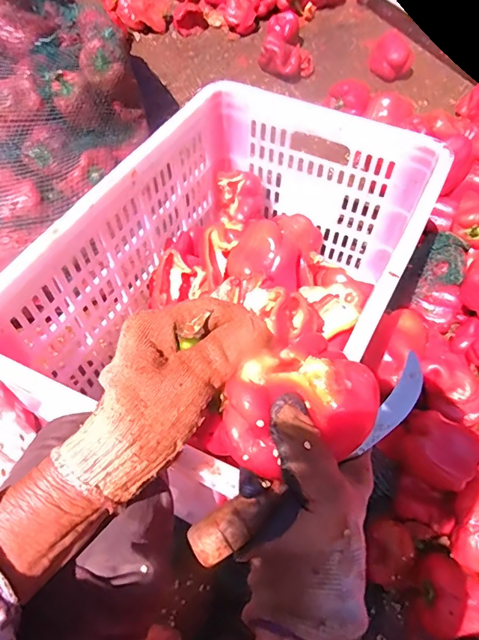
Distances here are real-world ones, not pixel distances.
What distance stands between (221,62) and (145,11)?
0.227m

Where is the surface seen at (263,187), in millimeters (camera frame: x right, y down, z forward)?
(41, -220, 759)

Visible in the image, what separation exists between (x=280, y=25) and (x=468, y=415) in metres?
0.980

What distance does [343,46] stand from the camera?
118.6 cm

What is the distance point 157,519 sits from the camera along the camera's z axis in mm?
305

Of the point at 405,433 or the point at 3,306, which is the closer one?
the point at 3,306

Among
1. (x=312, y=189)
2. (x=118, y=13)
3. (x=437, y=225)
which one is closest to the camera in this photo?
(x=312, y=189)

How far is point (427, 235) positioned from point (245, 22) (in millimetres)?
778

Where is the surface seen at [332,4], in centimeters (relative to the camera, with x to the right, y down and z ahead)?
(25.3, -85.5, 123.5)

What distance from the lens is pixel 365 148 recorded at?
64.0cm

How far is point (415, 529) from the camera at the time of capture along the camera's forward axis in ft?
2.100

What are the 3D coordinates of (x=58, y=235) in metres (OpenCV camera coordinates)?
(-0.199, -0.093, 0.500)

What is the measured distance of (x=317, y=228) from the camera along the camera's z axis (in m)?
0.782

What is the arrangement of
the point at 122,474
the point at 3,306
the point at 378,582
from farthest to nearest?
1. the point at 378,582
2. the point at 3,306
3. the point at 122,474

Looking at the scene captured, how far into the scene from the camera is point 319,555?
243mm

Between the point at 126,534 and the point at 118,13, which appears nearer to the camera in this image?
the point at 126,534

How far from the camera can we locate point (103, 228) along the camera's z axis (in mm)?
561

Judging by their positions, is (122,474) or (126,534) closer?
(122,474)

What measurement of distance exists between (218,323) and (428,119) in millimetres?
893

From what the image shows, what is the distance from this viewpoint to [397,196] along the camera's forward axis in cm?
66.8

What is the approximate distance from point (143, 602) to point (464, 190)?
2.845 ft

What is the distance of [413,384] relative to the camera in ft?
0.960

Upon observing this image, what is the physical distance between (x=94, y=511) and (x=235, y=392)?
98mm
